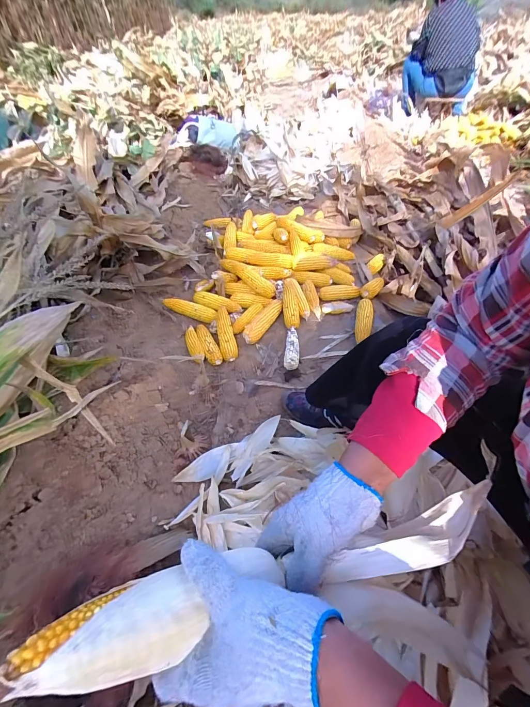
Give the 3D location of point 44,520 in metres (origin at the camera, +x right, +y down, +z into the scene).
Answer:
(-0.438, 0.331, 0.642)

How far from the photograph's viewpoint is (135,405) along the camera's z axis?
0.869 m

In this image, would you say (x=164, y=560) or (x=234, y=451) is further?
(x=234, y=451)

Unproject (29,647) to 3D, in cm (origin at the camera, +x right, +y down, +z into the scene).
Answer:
(-14.3, 17.8, 19.5)

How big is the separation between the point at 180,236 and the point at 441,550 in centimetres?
156.0

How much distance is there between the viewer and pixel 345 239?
139.9 centimetres

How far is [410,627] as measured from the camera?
11.29 inches

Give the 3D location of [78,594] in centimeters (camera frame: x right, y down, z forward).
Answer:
(-30.7, 39.6, 53.2)

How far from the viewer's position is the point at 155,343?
102.0 centimetres

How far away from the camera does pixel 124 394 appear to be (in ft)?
2.887

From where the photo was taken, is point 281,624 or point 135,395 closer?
point 281,624

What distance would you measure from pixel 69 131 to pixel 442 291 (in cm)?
217.9

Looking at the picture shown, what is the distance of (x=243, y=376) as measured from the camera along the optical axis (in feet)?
3.162

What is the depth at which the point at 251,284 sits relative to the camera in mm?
1153

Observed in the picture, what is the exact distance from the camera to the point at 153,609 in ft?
0.732

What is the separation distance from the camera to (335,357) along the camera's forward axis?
1009 mm

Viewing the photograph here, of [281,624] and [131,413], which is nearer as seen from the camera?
[281,624]

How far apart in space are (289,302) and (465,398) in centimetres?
80.8

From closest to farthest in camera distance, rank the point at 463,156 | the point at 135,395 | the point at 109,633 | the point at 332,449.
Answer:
the point at 109,633 < the point at 332,449 < the point at 135,395 < the point at 463,156

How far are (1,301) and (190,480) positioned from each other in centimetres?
51.2

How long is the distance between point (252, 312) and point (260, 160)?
1.292m

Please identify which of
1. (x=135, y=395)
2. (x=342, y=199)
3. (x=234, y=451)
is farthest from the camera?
(x=342, y=199)

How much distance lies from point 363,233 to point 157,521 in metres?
1.331
